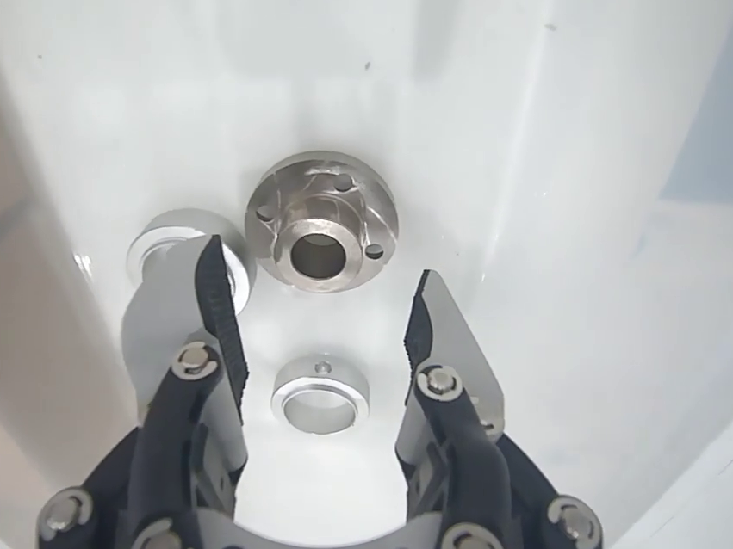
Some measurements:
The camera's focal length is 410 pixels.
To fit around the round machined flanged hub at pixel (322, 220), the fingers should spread 2.1 in.
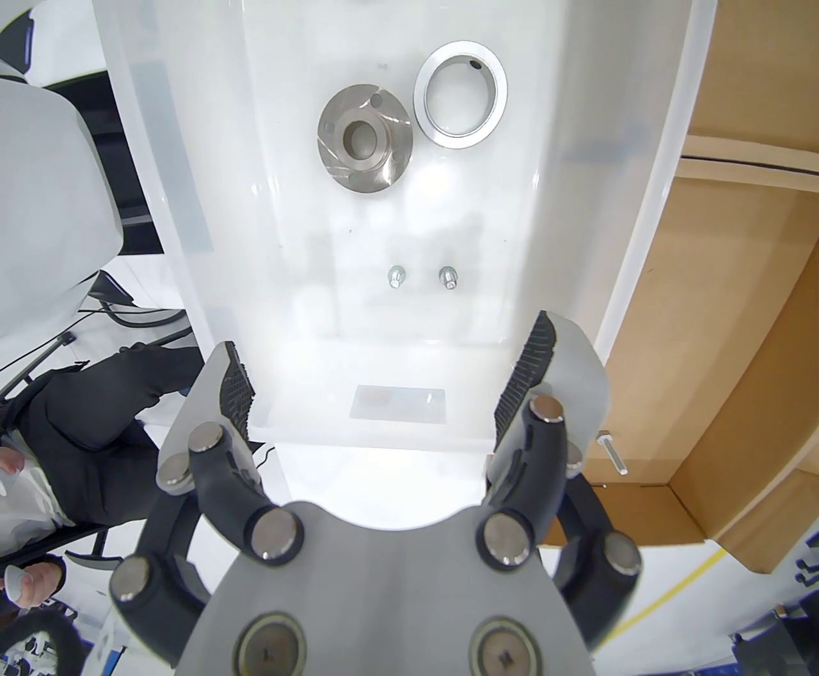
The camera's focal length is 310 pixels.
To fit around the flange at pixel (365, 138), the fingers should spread 2.1 in.
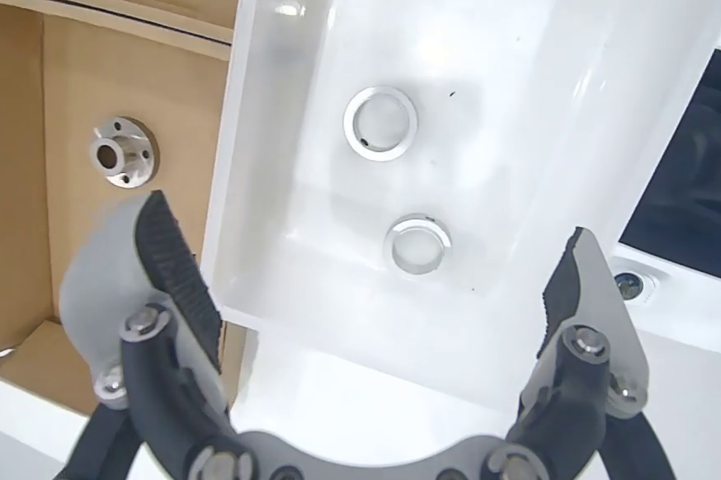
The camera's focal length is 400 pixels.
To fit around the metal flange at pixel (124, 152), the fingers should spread 2.2 in.
